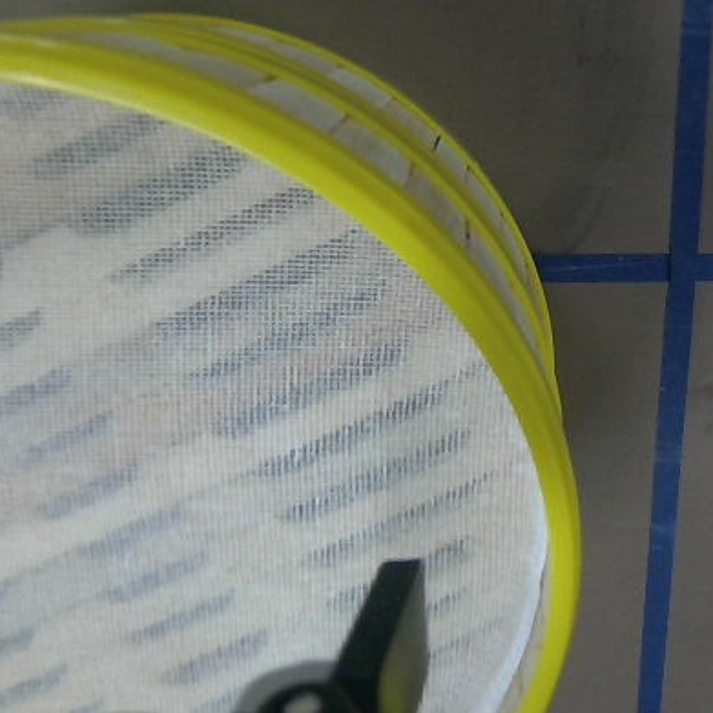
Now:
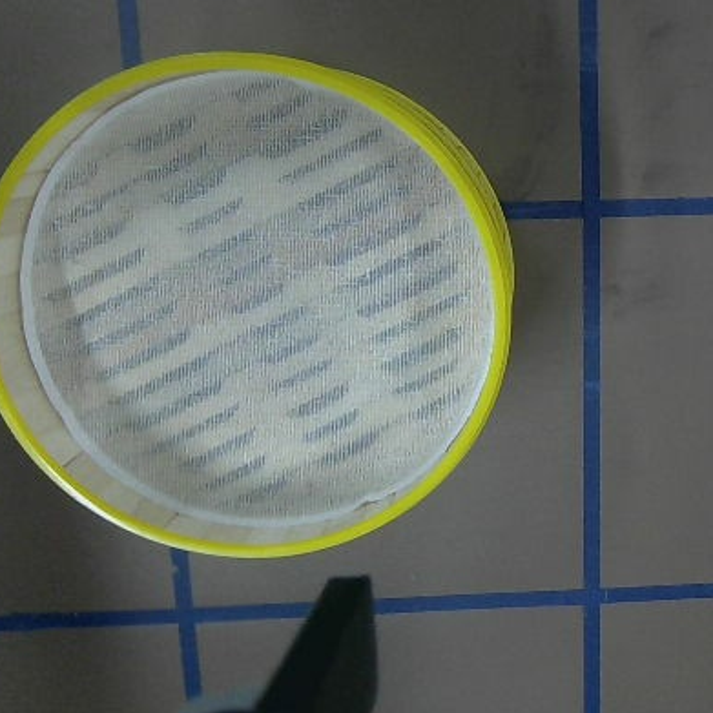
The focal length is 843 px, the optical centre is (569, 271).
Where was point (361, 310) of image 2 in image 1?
[287, 515]
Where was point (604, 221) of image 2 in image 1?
[702, 288]
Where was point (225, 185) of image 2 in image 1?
[2, 285]
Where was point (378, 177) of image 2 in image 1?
[313, 277]
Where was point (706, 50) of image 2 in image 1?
out of view
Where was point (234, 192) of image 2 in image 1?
[22, 299]
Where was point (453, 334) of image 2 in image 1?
[459, 555]
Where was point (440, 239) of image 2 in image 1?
[436, 392]
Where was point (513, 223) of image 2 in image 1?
[554, 291]
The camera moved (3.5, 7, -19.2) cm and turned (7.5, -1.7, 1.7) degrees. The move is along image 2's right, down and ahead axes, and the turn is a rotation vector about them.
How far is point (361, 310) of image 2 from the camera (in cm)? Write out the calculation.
Match in image 1: (287, 515)
Lens distortion: small
With the camera's turn undone = (287, 515) rotated by (-7.5, 1.7, -1.7) degrees = (311, 645)
Shift in y = 645 - 310 = 335 px
Pixels from centre = 645 - 271 = 374 px
Depth = (focal length * move down - pixels from centre * move ahead) / shift = (843 * 7 - 374 * (-19.2)) / 335 = (5901 - (-7180.8)) / 335 = 13081.8 / 335 = 39.1 cm
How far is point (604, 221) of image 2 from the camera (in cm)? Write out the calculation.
Match in image 1: (702, 288)
Lens distortion: small
With the camera's turn undone = (702, 288) rotated by (-7.5, 1.7, -1.7) degrees = (732, 395)
Shift in y = 395 - 221 = 174 px
Pixels from centre = 395 - 271 = 124 px
Depth = (focal length * move down - pixels from centre * move ahead) / shift = (843 * 7 - 124 * (-19.2)) / 174 = (5901 - (-2380.8)) / 174 = 8281.8 / 174 = 47.6 cm
